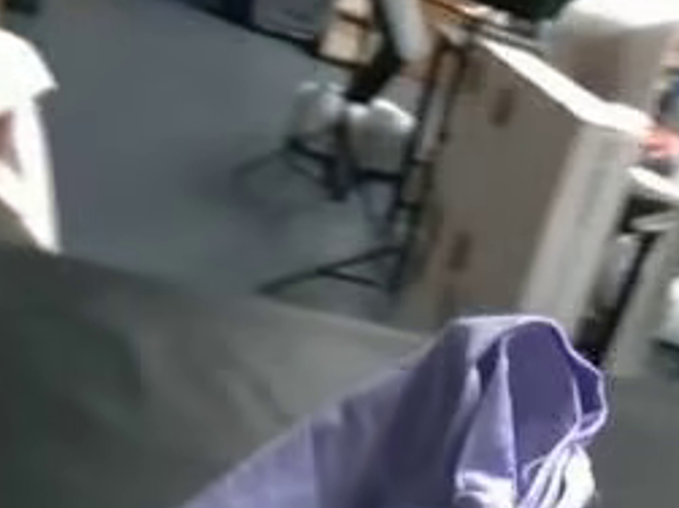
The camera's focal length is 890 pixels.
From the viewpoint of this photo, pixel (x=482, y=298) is 162.1 cm away.
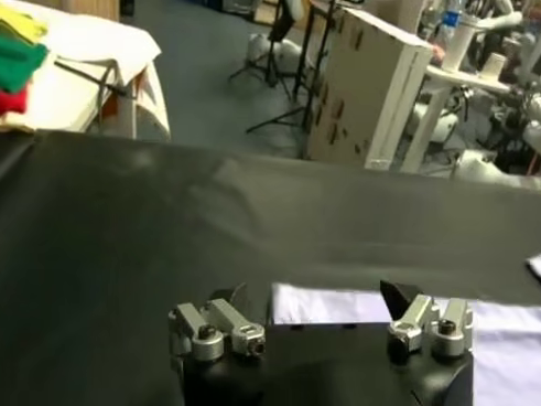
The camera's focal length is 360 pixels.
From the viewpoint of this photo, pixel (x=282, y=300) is 31.2 cm away.
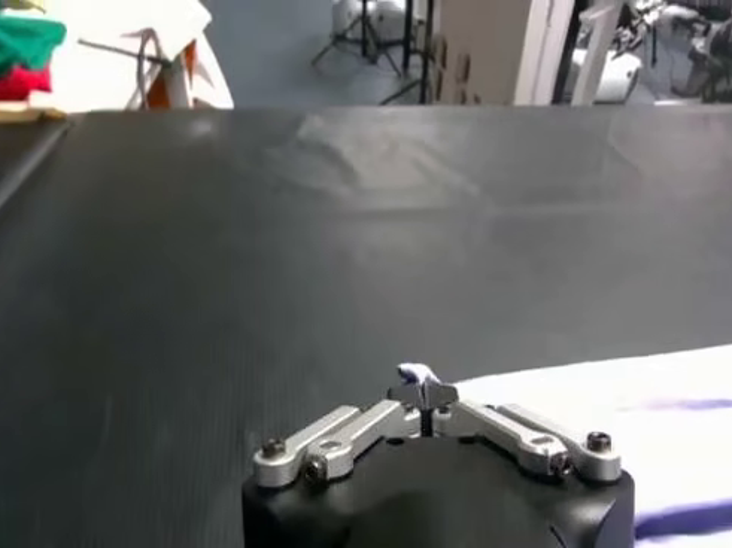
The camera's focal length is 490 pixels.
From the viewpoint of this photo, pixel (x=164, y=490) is 20.9 cm away.
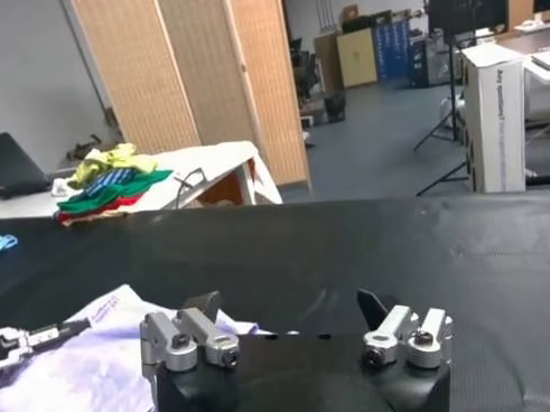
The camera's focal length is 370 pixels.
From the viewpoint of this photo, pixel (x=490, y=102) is 109.6 cm away.
